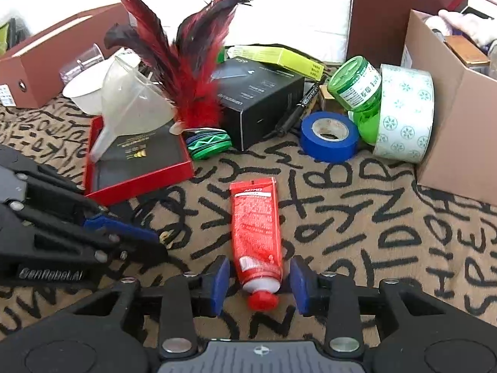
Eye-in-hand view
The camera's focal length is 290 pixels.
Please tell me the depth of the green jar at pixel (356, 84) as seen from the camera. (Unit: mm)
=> Approximately 208mm
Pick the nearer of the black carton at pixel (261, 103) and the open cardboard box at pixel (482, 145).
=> The open cardboard box
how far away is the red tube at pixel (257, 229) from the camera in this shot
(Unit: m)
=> Approximately 0.182m
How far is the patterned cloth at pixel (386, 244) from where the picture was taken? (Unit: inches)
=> Approximately 7.7in
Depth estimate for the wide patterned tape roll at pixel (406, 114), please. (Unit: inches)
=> Approximately 7.9in
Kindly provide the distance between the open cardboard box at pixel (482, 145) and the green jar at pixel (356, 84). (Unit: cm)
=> Approximately 11.9cm
